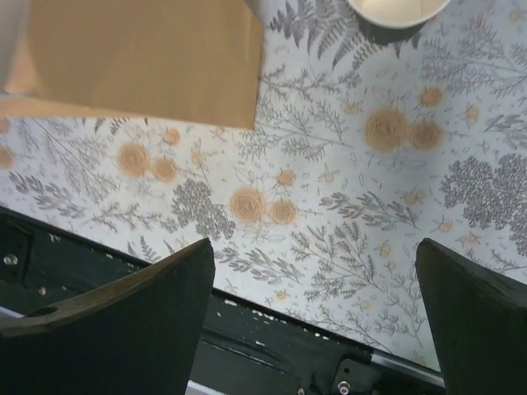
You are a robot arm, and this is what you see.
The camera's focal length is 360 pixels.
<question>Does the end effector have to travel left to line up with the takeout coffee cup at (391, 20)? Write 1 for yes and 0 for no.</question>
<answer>0</answer>
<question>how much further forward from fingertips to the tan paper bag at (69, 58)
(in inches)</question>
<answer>2.2in</answer>
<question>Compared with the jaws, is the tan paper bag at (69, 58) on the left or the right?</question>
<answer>left</answer>
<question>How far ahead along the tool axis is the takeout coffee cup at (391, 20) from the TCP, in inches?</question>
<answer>7.3in</answer>
